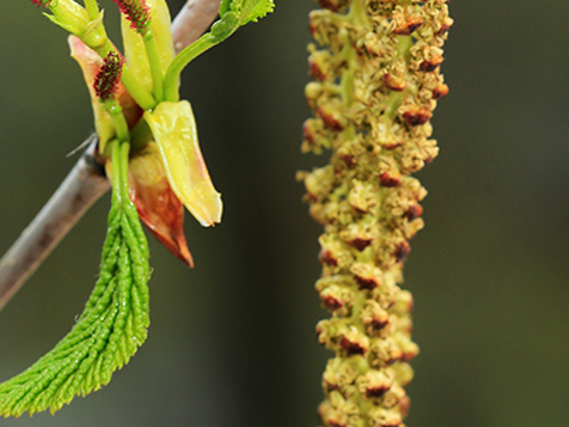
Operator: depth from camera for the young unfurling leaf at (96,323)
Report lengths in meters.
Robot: 0.093 meters, roughly.
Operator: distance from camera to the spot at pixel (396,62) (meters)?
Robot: Approximately 0.097 meters.
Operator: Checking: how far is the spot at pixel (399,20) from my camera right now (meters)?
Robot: Maybe 0.095 meters.
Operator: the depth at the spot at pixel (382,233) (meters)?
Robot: I'd say 0.099 meters.
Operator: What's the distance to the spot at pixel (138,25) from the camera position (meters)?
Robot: About 0.094 meters from the camera.
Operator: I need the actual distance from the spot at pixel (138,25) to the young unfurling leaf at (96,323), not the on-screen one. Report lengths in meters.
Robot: Roughly 0.018 meters.
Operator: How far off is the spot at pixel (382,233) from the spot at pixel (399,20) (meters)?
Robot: Somewhere around 0.014 meters.
